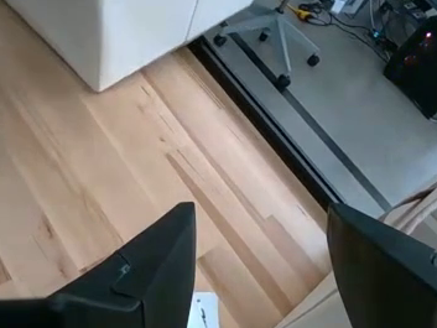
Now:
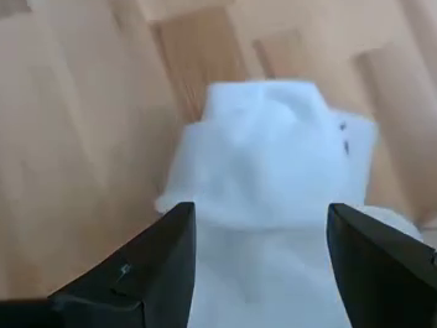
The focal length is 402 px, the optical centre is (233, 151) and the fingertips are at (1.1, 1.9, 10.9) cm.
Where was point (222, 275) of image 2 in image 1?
out of view
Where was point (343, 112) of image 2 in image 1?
[197, 292]
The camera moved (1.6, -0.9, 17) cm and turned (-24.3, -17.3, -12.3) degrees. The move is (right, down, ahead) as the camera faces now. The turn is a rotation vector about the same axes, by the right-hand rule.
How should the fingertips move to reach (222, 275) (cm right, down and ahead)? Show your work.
Same point in image 1: out of view, so can't triangulate
Estimated depth ≈ 16.0 cm
Right of the camera = (x - centre x) * depth / focal length = (222 - 233) * 16.0 / 402 = -0.4 cm
Down from the camera = (y - centre y) * depth / focal length = (275 - 151) * 16.0 / 402 = 4.9 cm
From the fingertips = (right, down, depth) - fingertips = (-0.4, 4.9, 16.0) - (1.1, 1.9, 10.9) = (-1.5, 3.0, 5.1) cm
Between the fingers? no
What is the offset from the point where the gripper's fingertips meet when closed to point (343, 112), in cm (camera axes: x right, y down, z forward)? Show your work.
Same point in image 1: (197, 292)
Lens distortion: small
With the camera's turn undone = (197, 292) rotated by (24.3, 17.3, 12.3) degrees = (309, 119)
Disparity in x = 309 - 343 = -34 px
Pixels from centre = 309 - 233 = 76 px
Depth = (focal length * move right - pixels from centre * move ahead) / disparity = (402 * 1.6 - 76 * 17) / (-34) = (643.2 - 1292) / (-34) = -648.8 / (-34) = 19.1 cm
Right of the camera = (x - centre x) * depth / focal length = (343 - 233) * 19.1 / 402 = 5.2 cm
Down from the camera = (y - centre y) * depth / focal length = (112 - 151) * 19.1 / 402 = -1.9 cm
From the fingertips = (right, down, depth) - fingertips = (5.2, -1.9, 19.1) - (1.1, 1.9, 10.9) = (4.1, -3.8, 8.2) cm
Between the fingers? no
